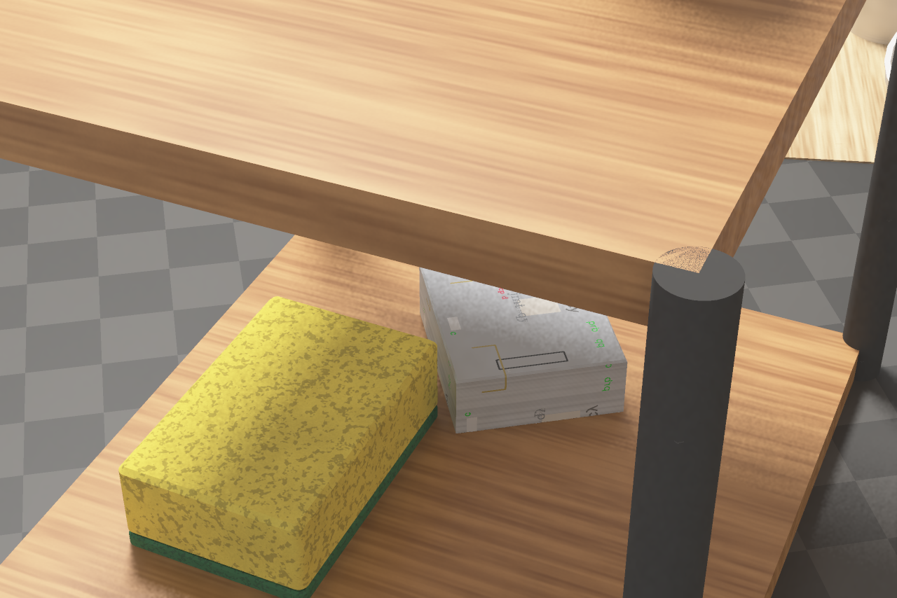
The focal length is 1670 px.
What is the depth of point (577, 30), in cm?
40.8
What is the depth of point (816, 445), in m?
0.656
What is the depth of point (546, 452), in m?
0.653
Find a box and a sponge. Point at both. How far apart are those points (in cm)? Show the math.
Box: pixel (518, 356), depth ≈ 65.7 cm
Sponge: pixel (282, 447), depth ≈ 59.8 cm
Difference across the image ≈ 9.2 cm
Depth difference = 65.7 - 59.8 = 5.9 cm
Straight-line distance = √(difference across the image² + depth difference²) = √(9.2² + 5.9²) = 10.9 cm
